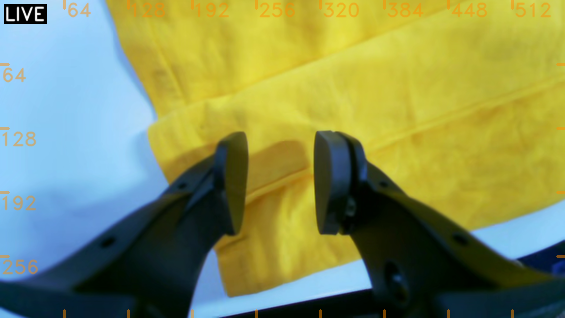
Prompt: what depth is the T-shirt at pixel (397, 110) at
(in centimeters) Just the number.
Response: 12.8

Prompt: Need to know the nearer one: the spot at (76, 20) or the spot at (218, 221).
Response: spot at (218, 221)

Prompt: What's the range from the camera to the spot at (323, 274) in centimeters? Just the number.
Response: 15.4

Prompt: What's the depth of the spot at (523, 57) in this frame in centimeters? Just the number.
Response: 11.7

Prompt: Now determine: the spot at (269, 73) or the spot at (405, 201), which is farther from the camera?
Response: spot at (269, 73)

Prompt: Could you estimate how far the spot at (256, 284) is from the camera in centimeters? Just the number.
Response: 15.4

